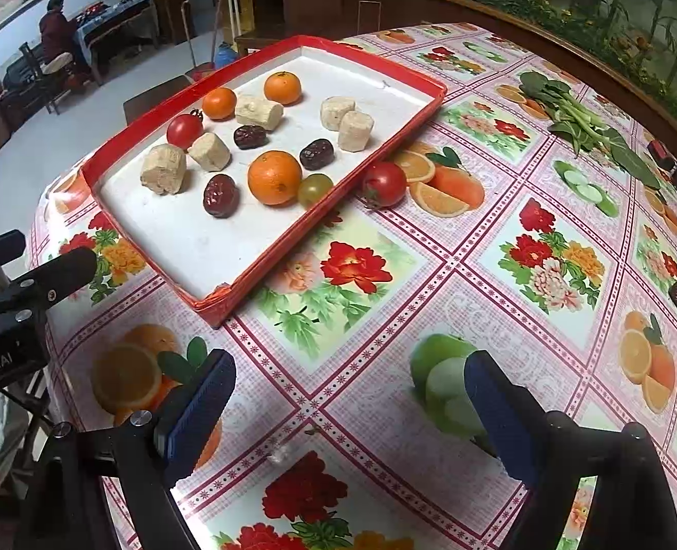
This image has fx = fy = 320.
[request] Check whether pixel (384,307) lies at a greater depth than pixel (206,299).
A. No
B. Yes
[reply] B. Yes
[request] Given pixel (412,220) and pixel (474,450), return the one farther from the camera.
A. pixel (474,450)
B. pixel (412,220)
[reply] B. pixel (412,220)
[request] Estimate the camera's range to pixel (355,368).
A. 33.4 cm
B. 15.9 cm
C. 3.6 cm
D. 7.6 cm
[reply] B. 15.9 cm
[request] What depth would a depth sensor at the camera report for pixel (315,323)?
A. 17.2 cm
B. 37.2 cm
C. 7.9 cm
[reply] A. 17.2 cm
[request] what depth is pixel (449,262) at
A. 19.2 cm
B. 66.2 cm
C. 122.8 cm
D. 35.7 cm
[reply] A. 19.2 cm
